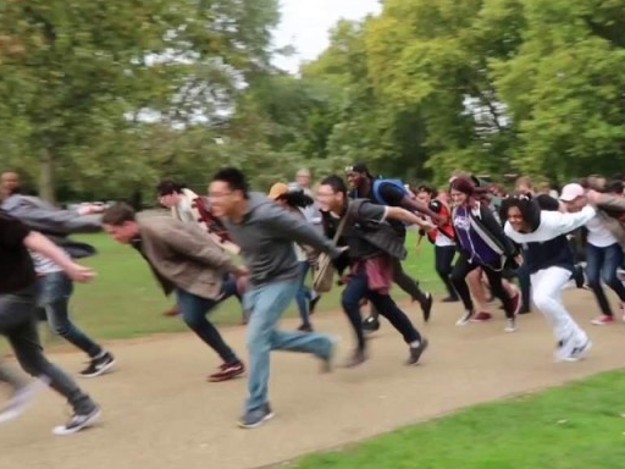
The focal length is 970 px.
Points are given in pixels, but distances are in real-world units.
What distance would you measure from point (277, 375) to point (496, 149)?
36.6m

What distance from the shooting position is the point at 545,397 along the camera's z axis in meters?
6.43

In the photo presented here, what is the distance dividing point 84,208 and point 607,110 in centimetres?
2562

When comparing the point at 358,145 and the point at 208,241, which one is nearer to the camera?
the point at 208,241

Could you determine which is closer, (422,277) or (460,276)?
(460,276)

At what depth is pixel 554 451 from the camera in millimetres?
5058

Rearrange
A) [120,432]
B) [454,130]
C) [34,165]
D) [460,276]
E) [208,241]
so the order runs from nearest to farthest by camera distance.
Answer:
[120,432] → [208,241] → [460,276] → [34,165] → [454,130]

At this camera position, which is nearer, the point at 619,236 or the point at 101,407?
the point at 101,407

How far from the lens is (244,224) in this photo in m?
6.35

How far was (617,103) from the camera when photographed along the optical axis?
99.2ft

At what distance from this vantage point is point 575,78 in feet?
98.5

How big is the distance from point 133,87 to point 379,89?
31.9 m

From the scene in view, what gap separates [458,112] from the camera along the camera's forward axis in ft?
143

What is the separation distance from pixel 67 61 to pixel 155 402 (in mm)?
9470

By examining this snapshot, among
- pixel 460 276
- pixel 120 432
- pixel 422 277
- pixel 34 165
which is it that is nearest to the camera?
pixel 120 432

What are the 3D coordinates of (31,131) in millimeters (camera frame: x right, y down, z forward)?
(-4926, -1808, 17220)

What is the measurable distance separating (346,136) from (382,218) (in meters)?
44.2

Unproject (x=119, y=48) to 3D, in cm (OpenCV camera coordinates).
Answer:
(-301, -290, 1524)

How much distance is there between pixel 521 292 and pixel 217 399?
509 centimetres

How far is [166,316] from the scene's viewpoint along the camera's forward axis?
11647 millimetres

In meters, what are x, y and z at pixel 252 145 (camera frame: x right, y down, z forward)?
(-2.43, -3.57, 39.25)

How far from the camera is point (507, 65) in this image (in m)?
34.6

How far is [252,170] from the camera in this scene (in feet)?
127
